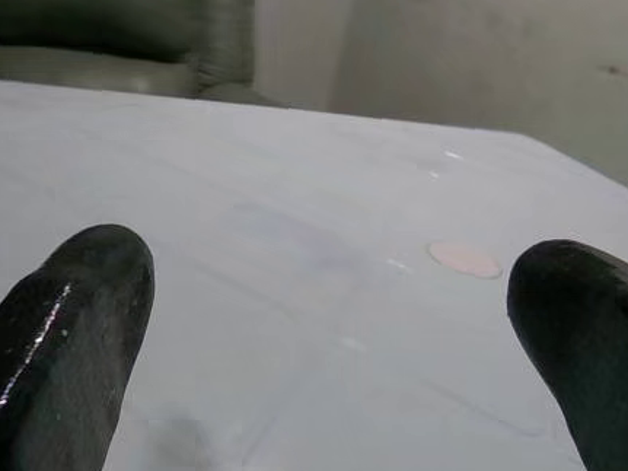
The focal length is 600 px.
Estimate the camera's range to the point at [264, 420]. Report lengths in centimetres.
24.6 centimetres.
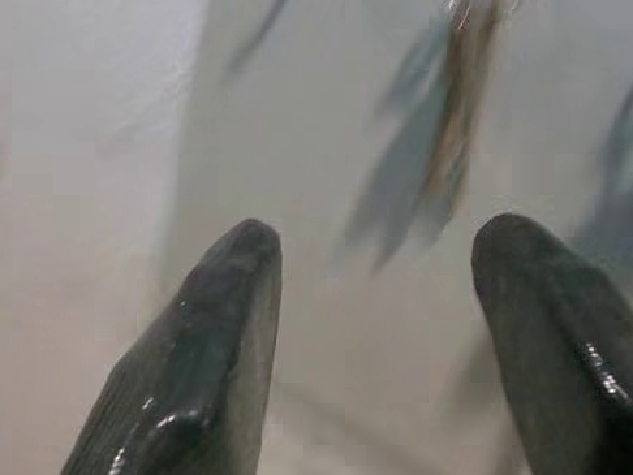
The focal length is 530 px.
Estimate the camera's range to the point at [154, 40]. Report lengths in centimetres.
23.1 centimetres.
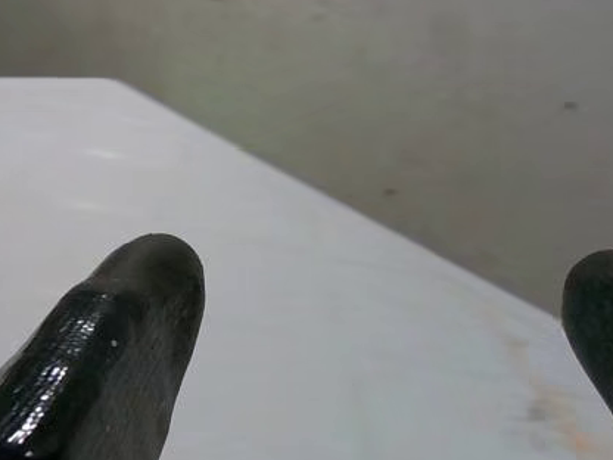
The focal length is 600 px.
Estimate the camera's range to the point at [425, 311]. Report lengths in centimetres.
39.8 centimetres.
